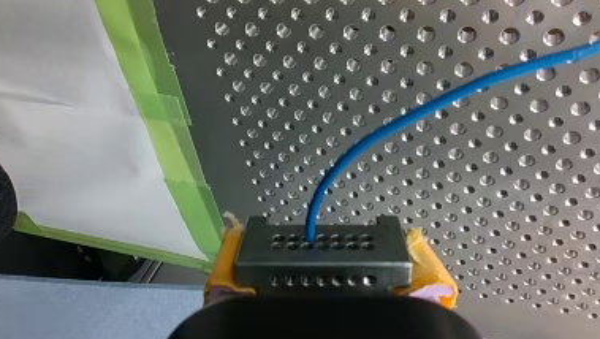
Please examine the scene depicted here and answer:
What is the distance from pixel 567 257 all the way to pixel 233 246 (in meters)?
0.29

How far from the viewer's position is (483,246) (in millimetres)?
343

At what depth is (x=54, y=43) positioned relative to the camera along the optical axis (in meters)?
0.35

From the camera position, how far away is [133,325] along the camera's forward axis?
1.845 feet

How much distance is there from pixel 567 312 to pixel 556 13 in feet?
0.82

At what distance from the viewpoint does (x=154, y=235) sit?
19.66 inches

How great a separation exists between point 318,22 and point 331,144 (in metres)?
0.09

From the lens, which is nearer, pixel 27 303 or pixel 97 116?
pixel 97 116

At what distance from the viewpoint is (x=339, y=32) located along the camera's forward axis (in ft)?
0.86

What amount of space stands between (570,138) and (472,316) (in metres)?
0.21

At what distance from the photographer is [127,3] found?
0.30 meters

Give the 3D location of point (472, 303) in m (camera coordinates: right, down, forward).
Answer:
(0.145, 0.113, 0.396)

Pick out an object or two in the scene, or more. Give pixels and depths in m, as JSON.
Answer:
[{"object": "dark perforated block", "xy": [325, 255], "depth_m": 0.109}]

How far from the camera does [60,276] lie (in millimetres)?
939

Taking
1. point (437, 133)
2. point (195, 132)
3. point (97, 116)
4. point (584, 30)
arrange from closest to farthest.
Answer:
point (584, 30) → point (437, 133) → point (195, 132) → point (97, 116)

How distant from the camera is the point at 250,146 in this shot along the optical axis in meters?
0.35

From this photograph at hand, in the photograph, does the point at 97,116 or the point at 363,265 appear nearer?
the point at 363,265

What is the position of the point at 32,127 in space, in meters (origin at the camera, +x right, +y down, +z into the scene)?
(-0.250, -0.039, 0.457)
